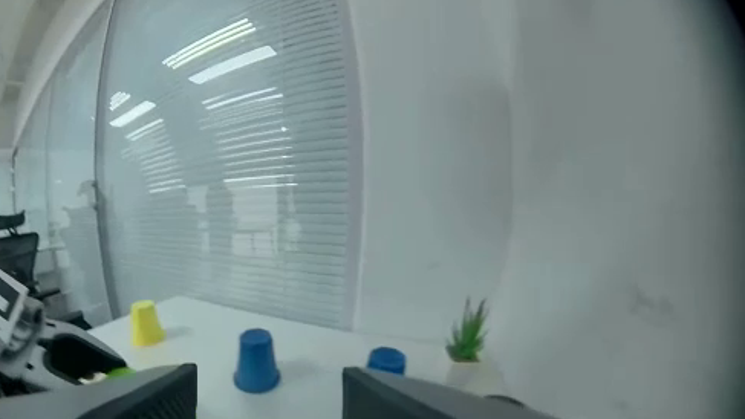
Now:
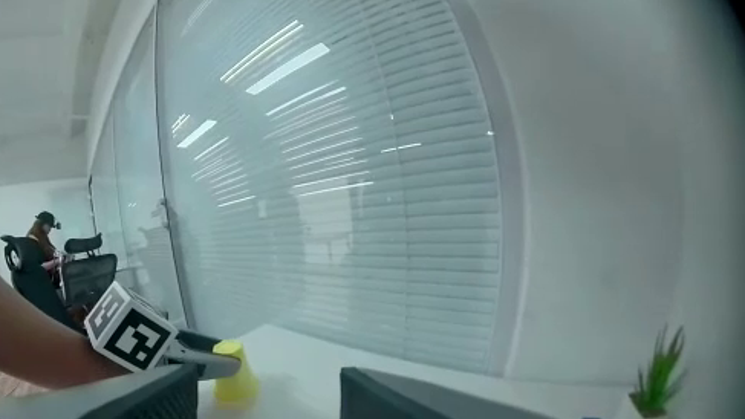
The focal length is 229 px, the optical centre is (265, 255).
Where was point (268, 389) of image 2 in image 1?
[174, 336]
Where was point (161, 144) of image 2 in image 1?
[97, 122]
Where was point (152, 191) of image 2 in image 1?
[81, 170]
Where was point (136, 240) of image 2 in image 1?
[59, 219]
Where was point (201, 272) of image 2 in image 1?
[124, 251]
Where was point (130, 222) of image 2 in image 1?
[54, 200]
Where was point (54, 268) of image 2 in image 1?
out of view
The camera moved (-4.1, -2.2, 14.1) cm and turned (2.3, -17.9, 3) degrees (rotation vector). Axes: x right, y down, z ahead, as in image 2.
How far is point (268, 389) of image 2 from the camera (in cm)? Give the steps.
Same point in image 1: (174, 336)
Lens distortion: too large to triangulate
Depth ≈ 35.2 cm
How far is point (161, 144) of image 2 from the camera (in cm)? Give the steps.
Same point in image 1: (97, 122)
Lens distortion: too large to triangulate
Depth ≈ 92.9 cm
